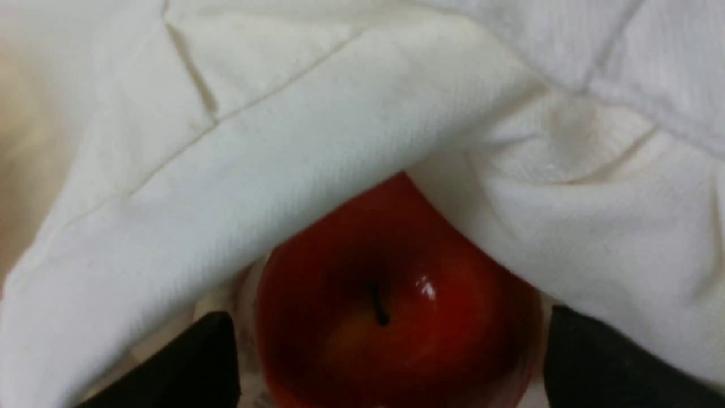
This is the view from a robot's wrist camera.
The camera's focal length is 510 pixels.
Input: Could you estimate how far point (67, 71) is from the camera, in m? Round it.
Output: Maybe 0.24 m.
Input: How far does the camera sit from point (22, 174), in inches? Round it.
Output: 9 in or so.
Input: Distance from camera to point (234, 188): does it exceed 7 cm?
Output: yes
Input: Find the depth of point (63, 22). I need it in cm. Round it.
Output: 25 cm.
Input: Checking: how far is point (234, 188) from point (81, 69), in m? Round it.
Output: I get 0.18 m.
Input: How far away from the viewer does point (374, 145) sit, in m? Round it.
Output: Point (374, 145) sits about 0.10 m away.
